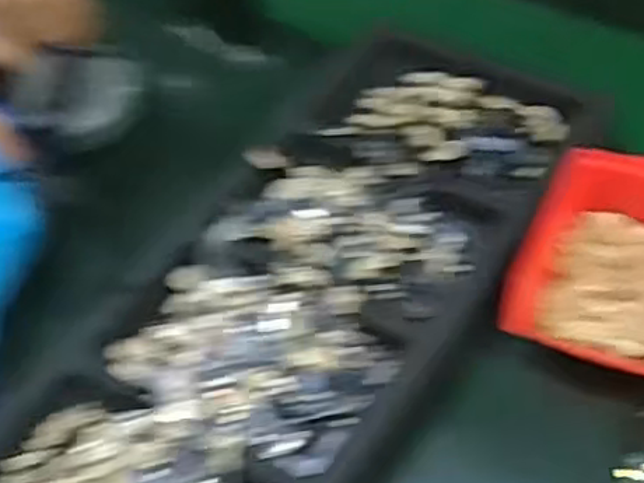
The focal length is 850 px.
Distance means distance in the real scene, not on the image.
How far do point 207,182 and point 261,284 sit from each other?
11.0 centimetres

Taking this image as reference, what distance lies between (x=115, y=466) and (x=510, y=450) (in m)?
0.240

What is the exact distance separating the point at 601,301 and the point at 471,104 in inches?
8.08

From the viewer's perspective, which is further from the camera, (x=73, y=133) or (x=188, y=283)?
(x=73, y=133)

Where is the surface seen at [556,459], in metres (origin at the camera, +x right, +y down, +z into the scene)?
(0.148, 0.139, 0.517)

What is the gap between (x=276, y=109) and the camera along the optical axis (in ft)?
2.397

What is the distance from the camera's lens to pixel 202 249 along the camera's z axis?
0.615m

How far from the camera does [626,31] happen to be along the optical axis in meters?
1.031

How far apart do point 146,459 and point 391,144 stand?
28.0 centimetres

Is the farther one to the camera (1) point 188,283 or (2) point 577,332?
(1) point 188,283

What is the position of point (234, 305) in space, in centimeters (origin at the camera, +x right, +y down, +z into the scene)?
(-5.6, 4.4, 58.5)

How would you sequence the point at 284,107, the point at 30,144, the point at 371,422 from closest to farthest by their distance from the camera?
the point at 371,422 < the point at 30,144 < the point at 284,107

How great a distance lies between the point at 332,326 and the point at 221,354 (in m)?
0.073

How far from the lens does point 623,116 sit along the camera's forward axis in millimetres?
1127

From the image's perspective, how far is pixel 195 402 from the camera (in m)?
0.544

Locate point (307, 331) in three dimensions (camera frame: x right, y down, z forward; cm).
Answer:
(-0.8, 5.9, 56.0)

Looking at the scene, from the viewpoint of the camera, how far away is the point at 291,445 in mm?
512

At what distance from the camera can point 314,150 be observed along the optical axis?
641mm

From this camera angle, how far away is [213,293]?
59.2 cm

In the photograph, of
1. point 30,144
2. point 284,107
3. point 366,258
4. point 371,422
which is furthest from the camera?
point 284,107

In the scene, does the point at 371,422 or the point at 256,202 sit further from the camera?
the point at 256,202

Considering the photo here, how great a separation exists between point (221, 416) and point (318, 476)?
3.15 inches

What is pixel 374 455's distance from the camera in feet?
1.652
